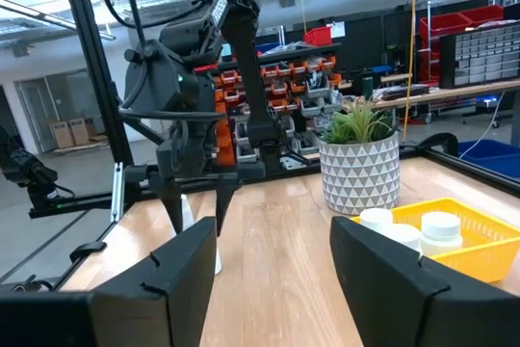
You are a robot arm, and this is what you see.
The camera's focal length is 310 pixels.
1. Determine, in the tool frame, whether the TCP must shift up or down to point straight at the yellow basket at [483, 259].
Move the gripper down.
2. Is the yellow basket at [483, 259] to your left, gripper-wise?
nope
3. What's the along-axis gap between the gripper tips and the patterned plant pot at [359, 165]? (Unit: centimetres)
Approximately 38 cm.
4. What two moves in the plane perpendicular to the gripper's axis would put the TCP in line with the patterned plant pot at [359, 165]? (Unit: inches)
Shift 7 in right and 4 in down.
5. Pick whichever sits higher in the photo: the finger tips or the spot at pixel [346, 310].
In the photo, the finger tips appear higher than the spot at pixel [346, 310].
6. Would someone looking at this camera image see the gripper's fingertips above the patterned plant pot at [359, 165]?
Nope.
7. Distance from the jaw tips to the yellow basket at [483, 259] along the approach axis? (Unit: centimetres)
Roughly 17 cm ahead of the tips.
